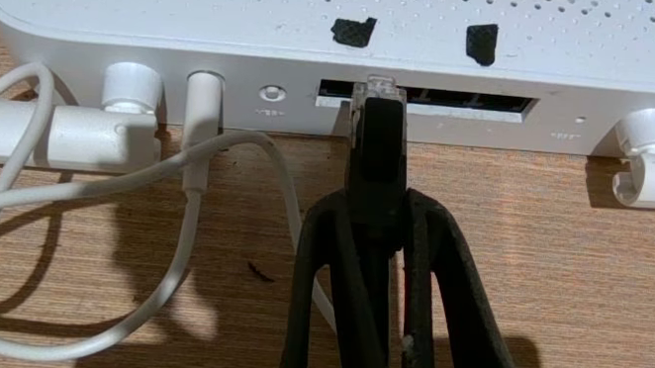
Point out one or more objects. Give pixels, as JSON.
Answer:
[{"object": "ethernet cable", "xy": [378, 88]}]

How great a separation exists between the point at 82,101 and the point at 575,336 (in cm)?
14.3

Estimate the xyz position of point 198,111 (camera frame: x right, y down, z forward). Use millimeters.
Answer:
(-30, -16, 150)

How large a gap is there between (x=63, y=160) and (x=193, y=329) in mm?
49

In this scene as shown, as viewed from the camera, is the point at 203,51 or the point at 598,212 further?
the point at 598,212

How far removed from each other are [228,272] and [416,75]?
6.6 cm

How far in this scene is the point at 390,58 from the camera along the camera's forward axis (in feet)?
0.49

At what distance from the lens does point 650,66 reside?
6.32 inches

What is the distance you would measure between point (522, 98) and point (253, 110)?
6.9 cm

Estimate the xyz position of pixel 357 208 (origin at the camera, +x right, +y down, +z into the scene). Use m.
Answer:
(0.005, 0.005, 0.118)

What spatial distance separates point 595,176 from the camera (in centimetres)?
19.1

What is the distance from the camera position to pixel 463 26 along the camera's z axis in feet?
0.52

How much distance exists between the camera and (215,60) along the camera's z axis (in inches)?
5.86

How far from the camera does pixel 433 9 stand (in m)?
0.16

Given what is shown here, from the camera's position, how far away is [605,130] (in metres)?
0.17

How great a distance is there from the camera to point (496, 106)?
167 millimetres
